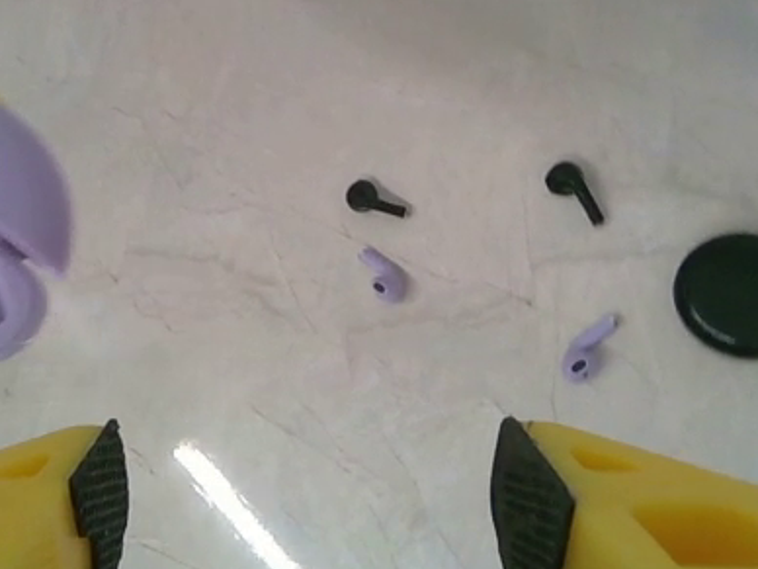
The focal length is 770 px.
What sign is the lid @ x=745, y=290's horizontal offset from centre if rightward counts as positive, positive or negative?

Positive

On which side of the lid, right or left as the camera sees it, should a brace go so it doesn't tip when the gripper pushes it sideways?

Right

